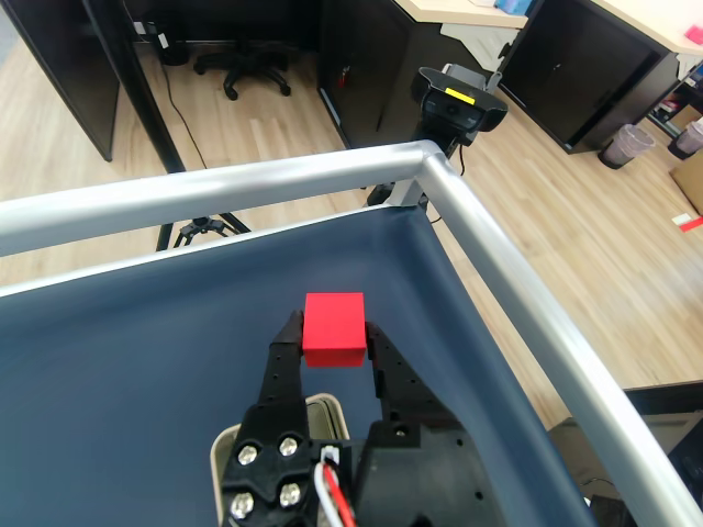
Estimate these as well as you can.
Between the spot at <235, 250> and the spot at <179, 380>, the one closer to the camera is the spot at <179, 380>.
From the lens, the spot at <415, 360> is about 26.2 cm away.
The spot at <459, 343> is more remote from the camera than the spot at <315, 159> by 3.9 cm.
Looking through the camera, the spot at <232, 307> is about 25.1 cm away.
The camera depth at the spot at <475, 484> is 6.6 cm.
